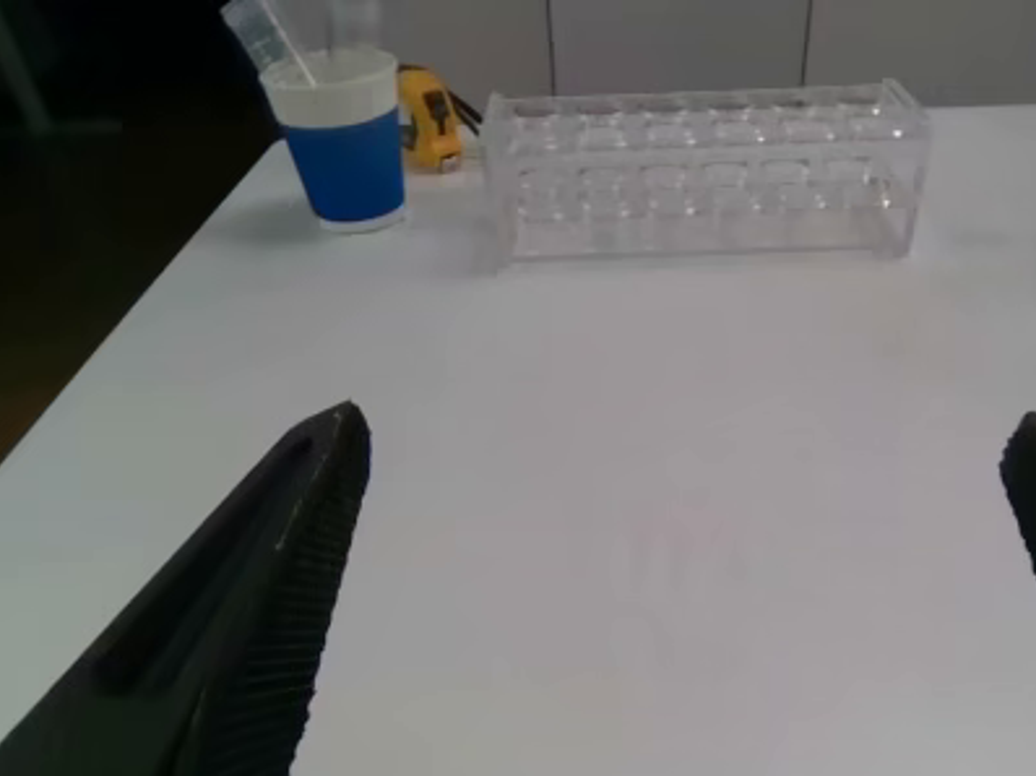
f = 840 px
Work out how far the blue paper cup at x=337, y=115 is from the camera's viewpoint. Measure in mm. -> Around 474 millimetres.
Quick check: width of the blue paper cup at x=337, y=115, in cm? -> I'd put it at 6.4 centimetres.
